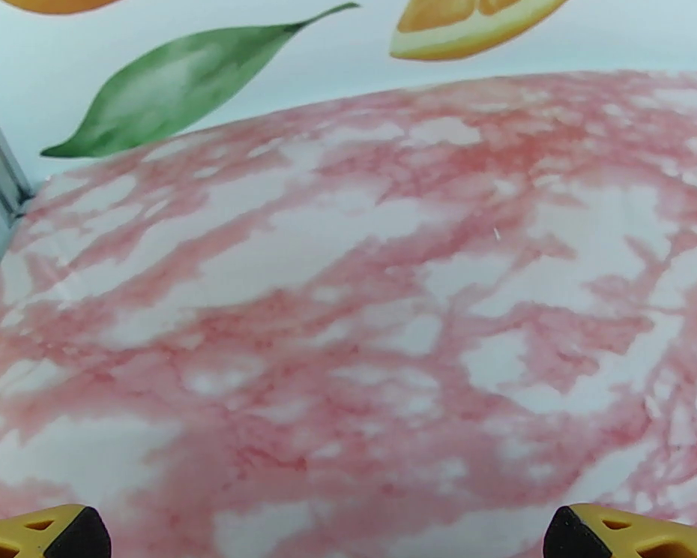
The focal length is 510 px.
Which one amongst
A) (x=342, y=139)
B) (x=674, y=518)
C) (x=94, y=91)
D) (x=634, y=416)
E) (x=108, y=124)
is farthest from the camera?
(x=108, y=124)

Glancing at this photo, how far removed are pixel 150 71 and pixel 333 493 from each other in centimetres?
36.7

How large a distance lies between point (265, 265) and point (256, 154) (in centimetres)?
11.5

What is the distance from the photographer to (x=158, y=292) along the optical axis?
0.26 metres

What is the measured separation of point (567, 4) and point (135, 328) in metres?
0.42

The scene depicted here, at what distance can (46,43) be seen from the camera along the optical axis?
0.34 meters

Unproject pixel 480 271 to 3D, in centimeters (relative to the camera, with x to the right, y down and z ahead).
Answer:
(6.2, -0.4, 23.1)

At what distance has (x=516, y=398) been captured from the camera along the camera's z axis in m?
0.18

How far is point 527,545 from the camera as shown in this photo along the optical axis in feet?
0.46

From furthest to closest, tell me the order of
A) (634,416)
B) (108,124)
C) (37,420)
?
(108,124)
(37,420)
(634,416)

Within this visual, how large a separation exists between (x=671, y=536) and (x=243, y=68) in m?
0.42

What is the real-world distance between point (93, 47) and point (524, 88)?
35.5 centimetres

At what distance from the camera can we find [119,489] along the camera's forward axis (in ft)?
0.57

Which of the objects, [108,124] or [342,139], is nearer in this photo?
[342,139]

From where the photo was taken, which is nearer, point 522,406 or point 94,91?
point 522,406

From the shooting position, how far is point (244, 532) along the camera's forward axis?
0.522 feet

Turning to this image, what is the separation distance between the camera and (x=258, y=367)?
0.693 ft

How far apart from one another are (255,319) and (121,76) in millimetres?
285

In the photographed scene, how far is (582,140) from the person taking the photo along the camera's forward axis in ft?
0.98

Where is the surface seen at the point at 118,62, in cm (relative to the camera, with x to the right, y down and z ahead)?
(-19.2, -18.5, 36.6)

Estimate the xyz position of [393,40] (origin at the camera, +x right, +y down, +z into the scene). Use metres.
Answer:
(0.039, -0.198, 0.386)

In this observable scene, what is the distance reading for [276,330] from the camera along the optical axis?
224 millimetres
